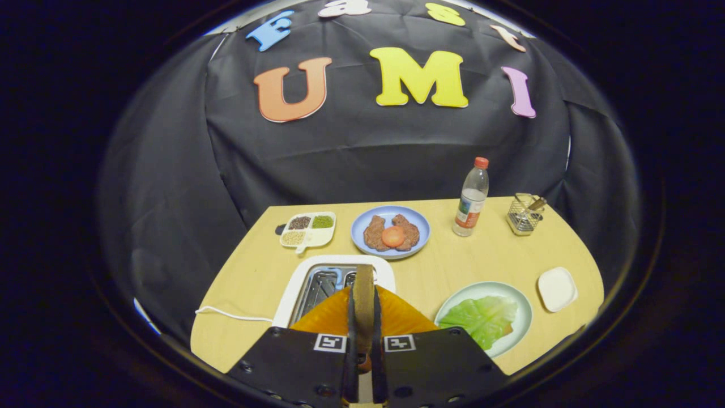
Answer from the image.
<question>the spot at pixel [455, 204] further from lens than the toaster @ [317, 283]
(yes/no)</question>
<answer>Yes.</answer>
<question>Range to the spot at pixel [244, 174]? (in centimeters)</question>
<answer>66.0 cm.</answer>
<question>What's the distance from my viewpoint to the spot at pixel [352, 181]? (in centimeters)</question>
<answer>72.2 cm.</answer>
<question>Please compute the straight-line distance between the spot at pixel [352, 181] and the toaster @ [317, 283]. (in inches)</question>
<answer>22.6 in.</answer>
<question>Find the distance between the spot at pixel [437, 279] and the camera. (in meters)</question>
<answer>0.336 m.</answer>
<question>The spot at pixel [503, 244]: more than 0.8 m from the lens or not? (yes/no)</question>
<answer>No.</answer>
